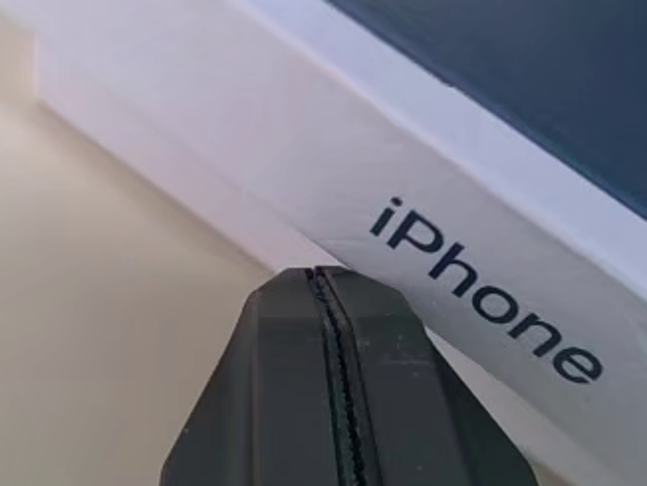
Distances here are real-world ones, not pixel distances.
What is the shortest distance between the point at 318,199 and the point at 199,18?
0.081ft

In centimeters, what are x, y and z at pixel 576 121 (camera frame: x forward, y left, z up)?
(8.8, -2.7, 1.3)

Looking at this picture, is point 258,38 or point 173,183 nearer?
point 258,38

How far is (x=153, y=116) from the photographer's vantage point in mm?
99

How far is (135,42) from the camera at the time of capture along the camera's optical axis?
9.3cm

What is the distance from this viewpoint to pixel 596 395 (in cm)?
8.9

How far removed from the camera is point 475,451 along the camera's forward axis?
6.6cm

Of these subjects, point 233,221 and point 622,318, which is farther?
point 233,221

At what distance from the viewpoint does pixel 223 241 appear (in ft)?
0.468

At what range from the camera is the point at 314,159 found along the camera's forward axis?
89mm

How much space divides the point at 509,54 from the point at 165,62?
0.040m

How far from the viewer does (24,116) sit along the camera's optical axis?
0.149 metres

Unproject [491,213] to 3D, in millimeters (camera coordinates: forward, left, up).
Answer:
(82, -17, 3)

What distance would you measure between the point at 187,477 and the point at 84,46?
0.060 m

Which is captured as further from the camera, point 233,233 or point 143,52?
point 233,233

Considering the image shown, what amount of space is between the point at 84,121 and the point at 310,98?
3.02 inches

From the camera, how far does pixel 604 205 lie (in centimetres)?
8.3

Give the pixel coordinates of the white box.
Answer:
(128, 125)
